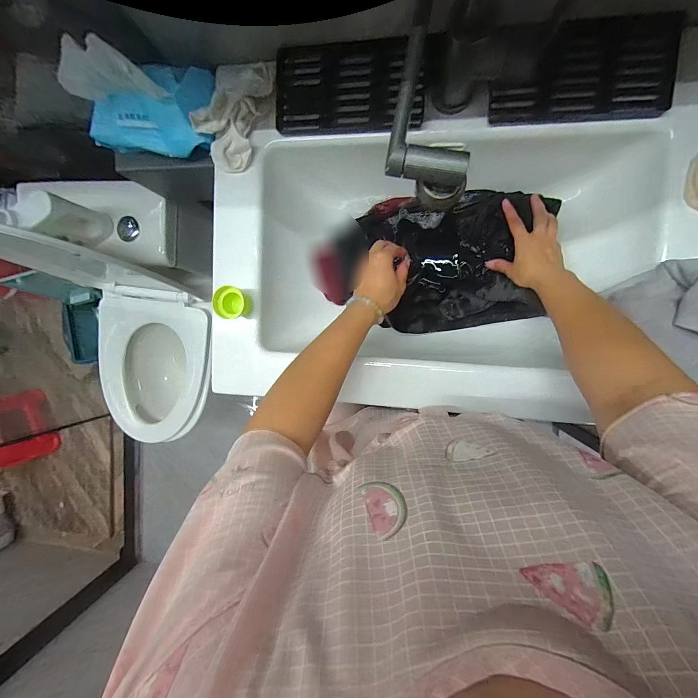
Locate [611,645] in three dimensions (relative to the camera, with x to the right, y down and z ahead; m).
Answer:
(0.115, 0.130, 0.137)

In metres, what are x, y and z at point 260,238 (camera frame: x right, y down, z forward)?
(-0.139, -0.173, 0.488)

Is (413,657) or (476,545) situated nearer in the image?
(413,657)

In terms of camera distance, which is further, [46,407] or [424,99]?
[46,407]

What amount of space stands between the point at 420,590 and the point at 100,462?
6.082 feet

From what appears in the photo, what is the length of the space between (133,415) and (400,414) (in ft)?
3.23

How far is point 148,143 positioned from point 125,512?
1663 millimetres

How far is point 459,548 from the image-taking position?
0.577 ft

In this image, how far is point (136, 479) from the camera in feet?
4.75

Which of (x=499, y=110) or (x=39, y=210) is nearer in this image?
(x=499, y=110)

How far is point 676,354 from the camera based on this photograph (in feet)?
1.25

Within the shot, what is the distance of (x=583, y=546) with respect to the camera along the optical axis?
0.535 ft

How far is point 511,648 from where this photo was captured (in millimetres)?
137

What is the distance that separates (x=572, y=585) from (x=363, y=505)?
11.6cm

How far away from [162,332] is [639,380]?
117.6 centimetres

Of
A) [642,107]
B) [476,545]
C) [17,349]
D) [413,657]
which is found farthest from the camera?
[17,349]

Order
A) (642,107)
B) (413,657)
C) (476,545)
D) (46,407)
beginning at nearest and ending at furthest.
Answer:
(413,657)
(476,545)
(642,107)
(46,407)

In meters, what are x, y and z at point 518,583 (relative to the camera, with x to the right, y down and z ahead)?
(0.088, 0.122, 0.162)

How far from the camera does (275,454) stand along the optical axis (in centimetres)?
27.9

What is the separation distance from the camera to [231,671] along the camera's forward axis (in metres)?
0.14

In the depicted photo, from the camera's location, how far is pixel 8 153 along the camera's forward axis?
0.84m

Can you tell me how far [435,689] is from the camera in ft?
0.43

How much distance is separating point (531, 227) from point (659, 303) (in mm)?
189
